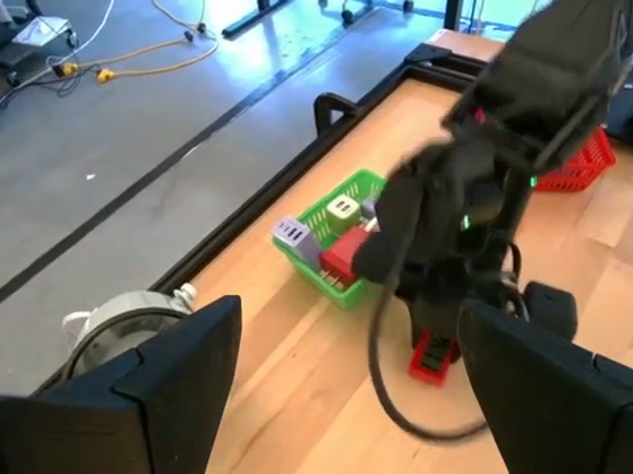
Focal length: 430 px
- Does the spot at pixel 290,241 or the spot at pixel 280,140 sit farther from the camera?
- The spot at pixel 280,140
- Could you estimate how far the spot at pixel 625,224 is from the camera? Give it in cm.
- 50.3 cm
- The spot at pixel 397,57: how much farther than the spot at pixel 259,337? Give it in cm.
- 188.2 cm
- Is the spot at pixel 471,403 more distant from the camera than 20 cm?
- Yes
